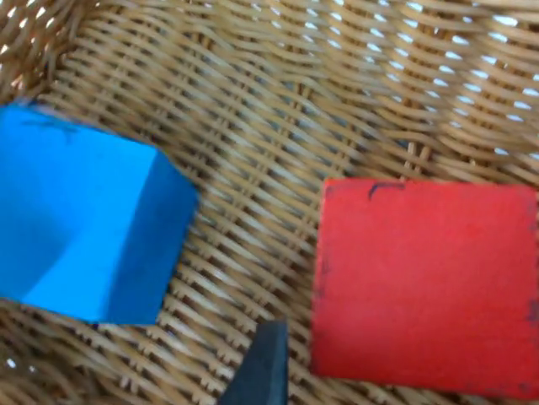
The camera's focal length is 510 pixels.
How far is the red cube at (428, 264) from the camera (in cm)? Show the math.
Physical size ≈ 4.7 cm
Endpoints: (423, 387), (432, 182)
Size in the image = √((432 - 423)² + (387 - 182)²) = 205 px
Depth = focal length × physical size / size in the image = 510 × 4.7 / 205 = 11.7 cm
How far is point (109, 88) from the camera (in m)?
0.205
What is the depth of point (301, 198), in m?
0.184
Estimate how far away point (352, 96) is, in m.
0.184
